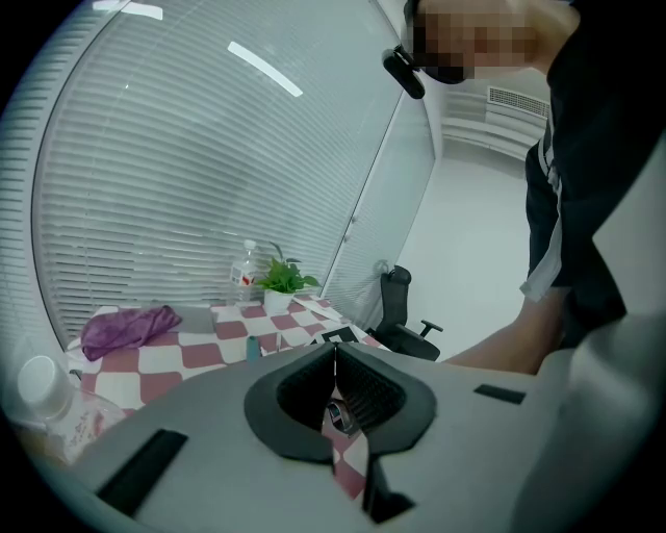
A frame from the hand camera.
measured depth of the spot at pixel 221,334	33.5 centimetres
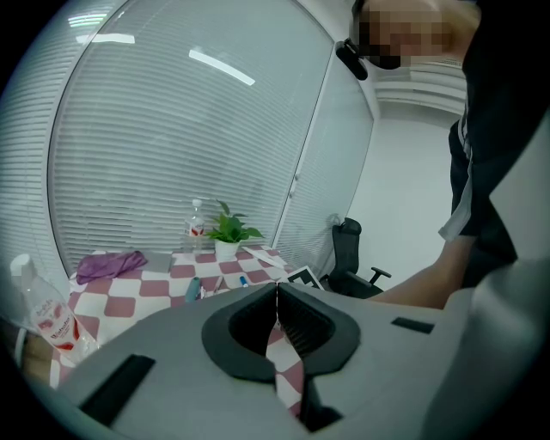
measured depth of the spot at pixel 248,137	50.7 centimetres
